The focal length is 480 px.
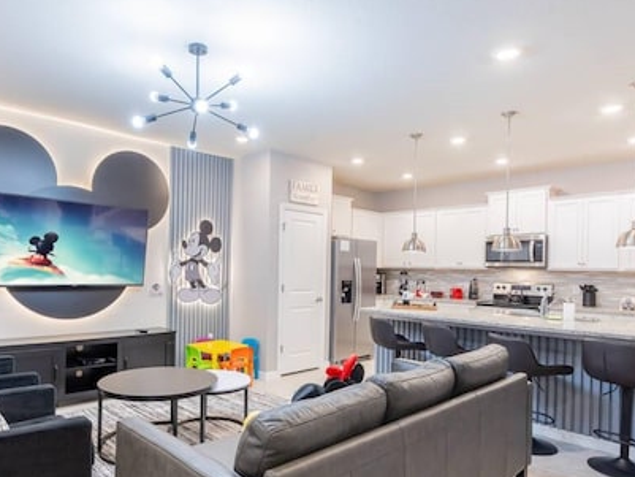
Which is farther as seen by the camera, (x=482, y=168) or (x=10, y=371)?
(x=482, y=168)

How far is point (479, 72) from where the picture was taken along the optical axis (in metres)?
3.57

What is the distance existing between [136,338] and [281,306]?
1772 millimetres

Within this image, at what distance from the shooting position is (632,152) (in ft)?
19.0

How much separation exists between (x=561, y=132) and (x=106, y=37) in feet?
13.8

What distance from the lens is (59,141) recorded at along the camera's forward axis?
184 inches

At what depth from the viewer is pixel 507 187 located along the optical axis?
6.43m

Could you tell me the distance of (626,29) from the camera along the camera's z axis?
2.98 m

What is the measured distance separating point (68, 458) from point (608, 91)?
4.37 m

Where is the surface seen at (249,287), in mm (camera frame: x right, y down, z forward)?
(-858, 621, 5853)

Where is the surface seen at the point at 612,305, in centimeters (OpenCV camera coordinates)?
(362, 85, 613)

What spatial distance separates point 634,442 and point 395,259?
4.80 m

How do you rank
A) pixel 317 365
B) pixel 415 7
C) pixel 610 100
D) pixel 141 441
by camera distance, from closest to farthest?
1. pixel 141 441
2. pixel 415 7
3. pixel 610 100
4. pixel 317 365

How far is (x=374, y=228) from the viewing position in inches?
311

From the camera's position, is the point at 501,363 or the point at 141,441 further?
the point at 501,363

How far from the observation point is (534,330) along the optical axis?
11.9ft

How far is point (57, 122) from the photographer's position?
4.66 metres

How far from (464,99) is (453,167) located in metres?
2.58

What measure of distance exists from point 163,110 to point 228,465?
3.31 metres

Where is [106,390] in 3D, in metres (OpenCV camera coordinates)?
(-1.38, 1.00, 2.97)

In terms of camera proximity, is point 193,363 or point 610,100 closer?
point 610,100

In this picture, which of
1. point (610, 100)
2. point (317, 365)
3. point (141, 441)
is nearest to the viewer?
point (141, 441)

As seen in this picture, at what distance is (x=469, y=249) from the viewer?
704cm
